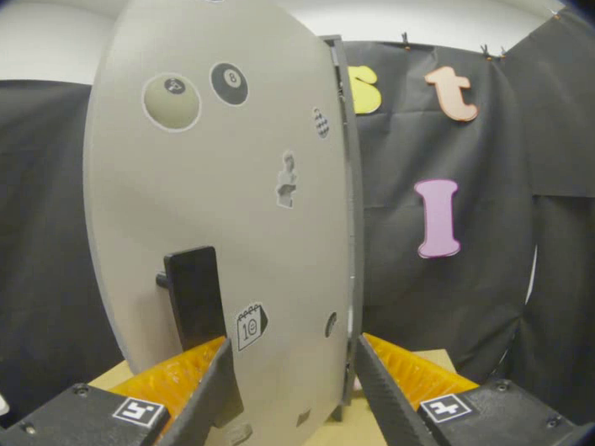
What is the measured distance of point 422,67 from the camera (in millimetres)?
879

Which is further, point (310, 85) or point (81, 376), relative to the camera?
point (81, 376)

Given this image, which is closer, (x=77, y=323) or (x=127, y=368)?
(x=127, y=368)

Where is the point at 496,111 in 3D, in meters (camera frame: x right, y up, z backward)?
(0.804, 0.535, -0.809)

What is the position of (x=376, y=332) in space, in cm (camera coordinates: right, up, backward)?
(33.7, -51.9, -103.4)

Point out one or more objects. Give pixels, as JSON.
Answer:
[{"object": "calendar sticker", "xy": [252, 326]}, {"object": "shoe cabinet door", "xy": [217, 207]}, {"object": "dark handle", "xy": [193, 299]}, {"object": "black cloth wall", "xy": [580, 250]}]

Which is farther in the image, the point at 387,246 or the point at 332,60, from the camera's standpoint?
the point at 387,246

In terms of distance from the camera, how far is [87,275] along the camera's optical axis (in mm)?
921

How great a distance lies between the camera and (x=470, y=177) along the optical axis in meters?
0.880

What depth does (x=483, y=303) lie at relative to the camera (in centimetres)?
90.8

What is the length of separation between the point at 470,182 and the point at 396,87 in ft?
1.648

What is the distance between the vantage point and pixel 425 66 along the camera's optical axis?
2.870 feet

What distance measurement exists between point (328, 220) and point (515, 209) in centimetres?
93.8

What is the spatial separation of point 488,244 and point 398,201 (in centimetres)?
41.9

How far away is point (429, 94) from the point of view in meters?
0.887

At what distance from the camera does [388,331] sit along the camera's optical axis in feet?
3.355

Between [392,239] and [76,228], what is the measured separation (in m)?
1.311

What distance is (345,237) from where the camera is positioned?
0.427 metres
